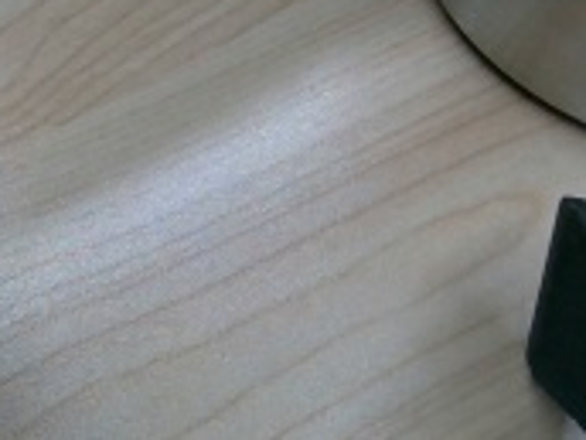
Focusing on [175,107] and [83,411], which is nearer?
[83,411]

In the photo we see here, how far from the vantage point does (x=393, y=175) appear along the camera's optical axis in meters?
0.116

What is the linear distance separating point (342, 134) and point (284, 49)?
0.018 metres

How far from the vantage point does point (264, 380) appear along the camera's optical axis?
0.098 m

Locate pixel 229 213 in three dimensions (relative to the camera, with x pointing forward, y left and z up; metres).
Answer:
(0.108, 0.009, 0.001)

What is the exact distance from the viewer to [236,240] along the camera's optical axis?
107 mm

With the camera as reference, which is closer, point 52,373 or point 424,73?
point 52,373

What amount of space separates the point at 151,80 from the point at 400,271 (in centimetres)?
4.8

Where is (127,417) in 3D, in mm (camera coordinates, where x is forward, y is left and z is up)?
(93, 21, -26)

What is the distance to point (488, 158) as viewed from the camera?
119 millimetres

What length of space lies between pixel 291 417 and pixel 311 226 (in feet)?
0.092

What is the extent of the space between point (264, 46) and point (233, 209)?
0.031 meters

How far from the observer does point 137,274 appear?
10.2cm

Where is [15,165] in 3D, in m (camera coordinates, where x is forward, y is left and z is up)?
(0.106, 0.041, 0.008)

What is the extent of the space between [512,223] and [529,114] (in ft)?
0.065

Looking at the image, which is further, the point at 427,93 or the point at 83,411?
the point at 427,93

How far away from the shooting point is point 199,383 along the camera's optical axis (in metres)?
0.096

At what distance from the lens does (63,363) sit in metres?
0.094

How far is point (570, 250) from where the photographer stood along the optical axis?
8.8cm

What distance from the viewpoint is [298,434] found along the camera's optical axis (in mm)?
96

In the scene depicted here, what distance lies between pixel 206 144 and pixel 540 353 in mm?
54
